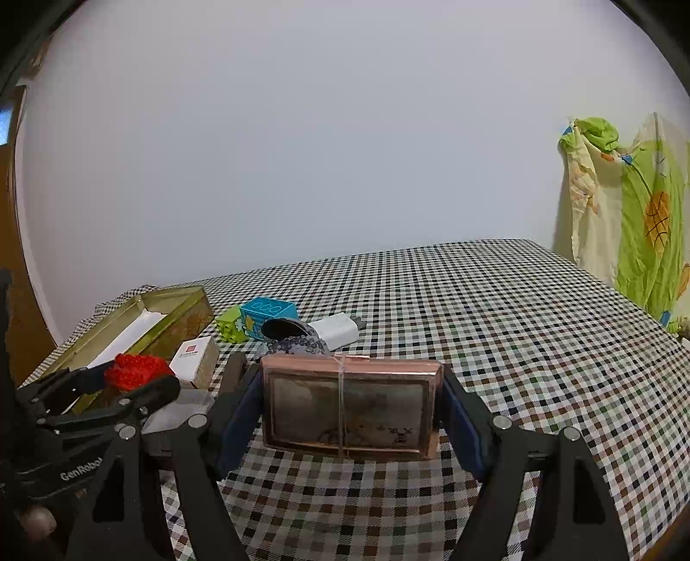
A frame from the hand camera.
Question: Estimate the camera's range to point (390, 241).
Answer: 51.7 cm

Question: Depth of point (192, 495) from the viewer?
Answer: 4.0 cm

Question: Can you tell me which is farther away, point (215, 422) or point (271, 296)?
Answer: point (271, 296)

Question: Need the farther of point (183, 137) and point (315, 398) from the camera.
Answer: point (183, 137)

Question: what is distance between point (183, 137) and point (315, 398)
Answer: 57.6 cm

Question: How far from point (215, 422) is point (192, 495)?
Answer: 2.9 cm

Question: Checking: how far is point (337, 401) from point (271, 296)?
Answer: 32.9 cm

Question: What distance is point (337, 401) from the camera at?
Answer: 9.2 cm

